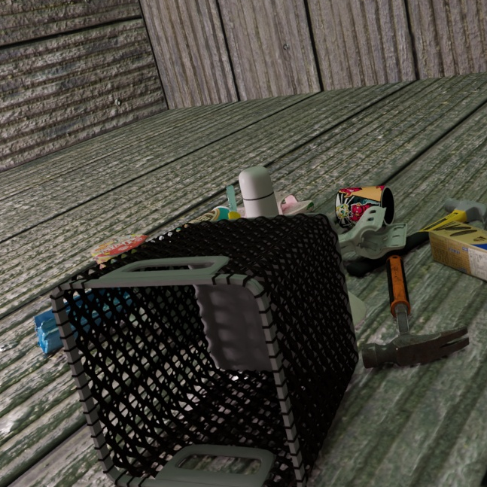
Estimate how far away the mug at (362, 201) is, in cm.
140.5
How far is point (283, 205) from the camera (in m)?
1.544
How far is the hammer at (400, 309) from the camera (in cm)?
101.8
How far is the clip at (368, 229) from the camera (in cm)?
121.4
